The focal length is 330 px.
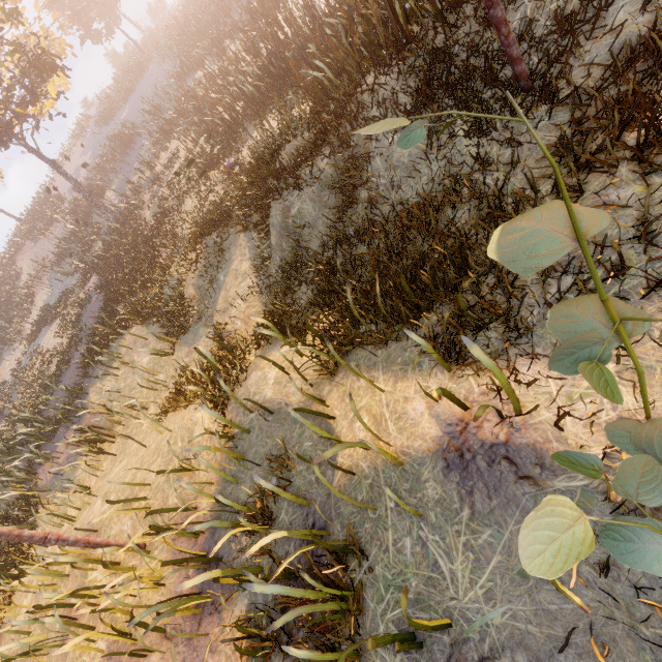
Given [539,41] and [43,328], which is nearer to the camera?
[539,41]

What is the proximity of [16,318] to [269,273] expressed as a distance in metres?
31.8

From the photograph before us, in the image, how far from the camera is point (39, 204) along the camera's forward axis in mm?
40469

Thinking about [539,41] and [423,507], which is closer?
[423,507]

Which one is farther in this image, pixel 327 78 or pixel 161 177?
pixel 161 177

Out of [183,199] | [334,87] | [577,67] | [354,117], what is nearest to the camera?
[577,67]

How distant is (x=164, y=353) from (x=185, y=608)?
7537 millimetres

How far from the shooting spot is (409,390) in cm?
394

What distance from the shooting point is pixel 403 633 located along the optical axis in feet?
8.68

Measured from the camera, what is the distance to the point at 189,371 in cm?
993

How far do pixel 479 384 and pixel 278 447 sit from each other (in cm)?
335

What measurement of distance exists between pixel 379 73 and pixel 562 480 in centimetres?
739

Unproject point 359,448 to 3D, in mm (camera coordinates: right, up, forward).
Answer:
(355, -1466, 4133)

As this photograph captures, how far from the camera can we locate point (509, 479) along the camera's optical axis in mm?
2854

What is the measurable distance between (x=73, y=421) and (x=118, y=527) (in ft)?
25.2

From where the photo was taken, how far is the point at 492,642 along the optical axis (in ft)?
7.88

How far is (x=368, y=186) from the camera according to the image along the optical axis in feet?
20.6

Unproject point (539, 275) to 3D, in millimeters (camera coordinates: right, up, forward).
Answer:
(2055, 546, 3264)

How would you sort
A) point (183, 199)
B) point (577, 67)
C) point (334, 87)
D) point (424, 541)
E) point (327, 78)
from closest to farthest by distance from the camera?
point (424, 541) < point (577, 67) < point (334, 87) < point (327, 78) < point (183, 199)

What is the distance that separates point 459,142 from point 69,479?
1440cm

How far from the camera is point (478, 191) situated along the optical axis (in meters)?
5.08

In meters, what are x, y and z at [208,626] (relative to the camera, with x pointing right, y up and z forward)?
(-1.69, -4.06, 4.55)

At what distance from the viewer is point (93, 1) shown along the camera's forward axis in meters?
34.7
